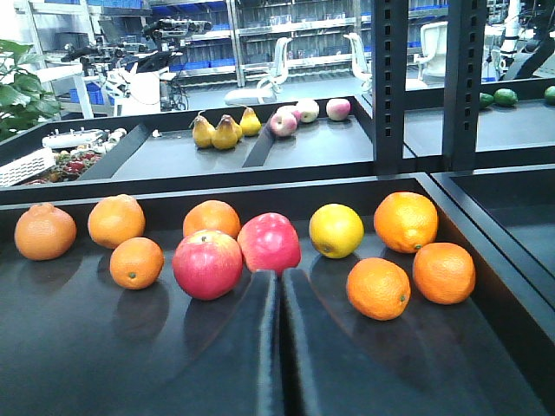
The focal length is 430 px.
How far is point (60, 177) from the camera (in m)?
1.179
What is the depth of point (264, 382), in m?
0.068
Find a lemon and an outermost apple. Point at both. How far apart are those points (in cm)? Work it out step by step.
Lemon: pixel (336, 227), depth: about 64.1 cm
Outermost apple: pixel (206, 262), depth: about 57.0 cm
Offset across the image: about 18.6 cm
Depth offset = 64.1 - 57.0 = 7.1 cm
Distance = sqrt(offset across the image^2 + depth offset^2) = sqrt(18.6^2 + 7.1^2) = 19.9 cm
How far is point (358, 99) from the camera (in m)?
1.467
